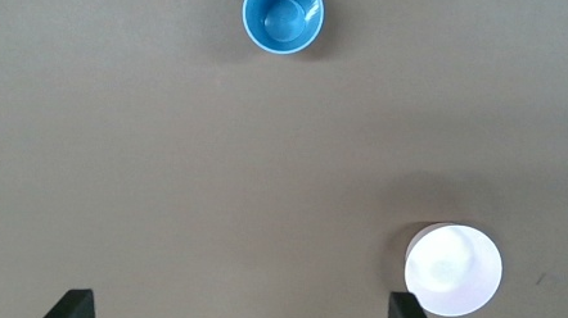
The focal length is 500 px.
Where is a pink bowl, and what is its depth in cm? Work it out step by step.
Pixel: (452, 269)
Edge pixels: (405, 269), (503, 269)
Size in the image = 503 − 405 = 98 px
True size ≈ 12.1 cm
Depth = focal length × true size ÷ size in the image = 500 × 12.1 ÷ 98 = 61.7 cm
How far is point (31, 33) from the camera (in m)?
0.62
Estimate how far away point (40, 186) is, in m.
0.66
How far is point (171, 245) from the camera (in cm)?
66.4
